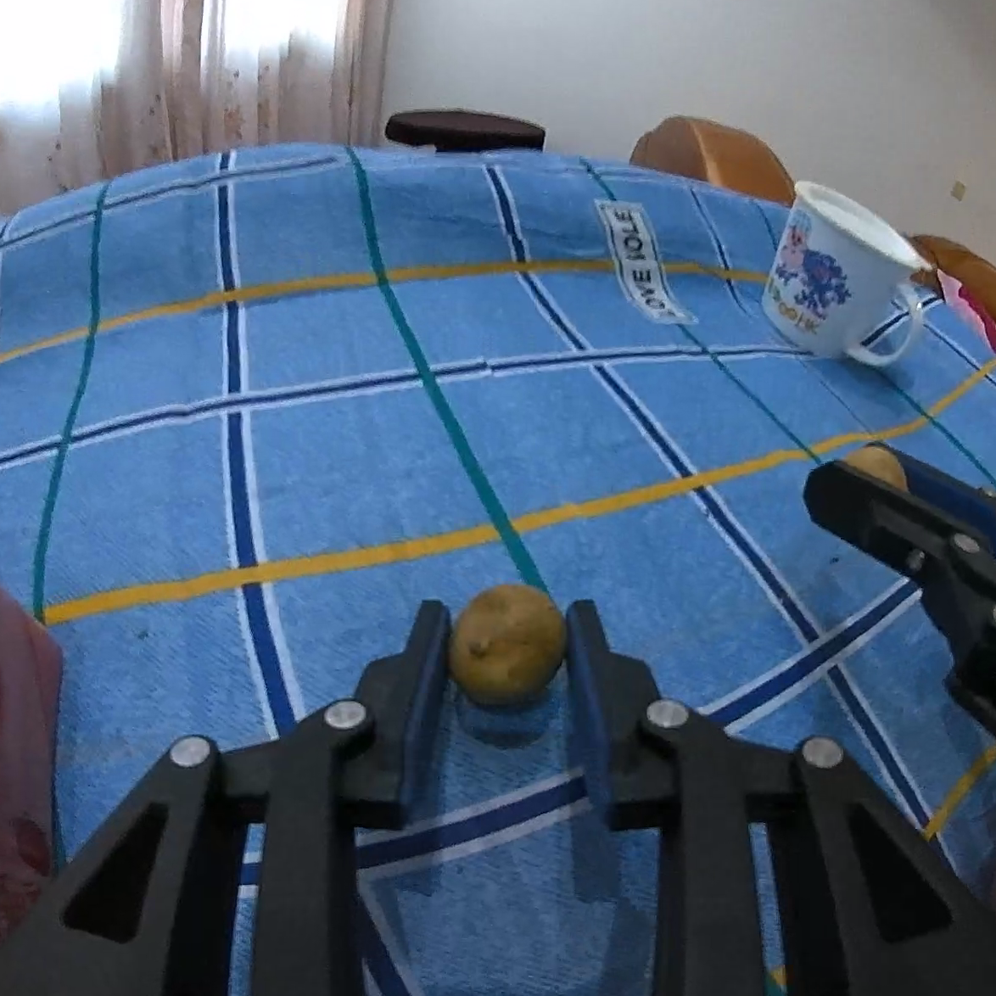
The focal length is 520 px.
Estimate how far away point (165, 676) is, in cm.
10.7
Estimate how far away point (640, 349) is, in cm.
24.2
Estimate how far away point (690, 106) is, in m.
1.70
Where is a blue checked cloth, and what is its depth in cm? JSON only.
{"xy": [246, 405], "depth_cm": 17.5}
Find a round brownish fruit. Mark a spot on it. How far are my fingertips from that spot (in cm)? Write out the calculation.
Where the fingertips would meet: pixel (505, 621), depth: about 13.1 cm
Round brownish fruit: pixel (510, 631), depth: about 10.5 cm
Forward = object depth - fingertip depth = 10.5 - 13.1 = -2.6 cm
Right of the fingertips: about 0.1 cm
Down from the fingertips: about -0.5 cm
Total distance = sqrt(forward^2 + right^2 + down^2) = sqrt((-2.6)^2 + 0.1^2 + (-0.5)^2) = 2.6 cm
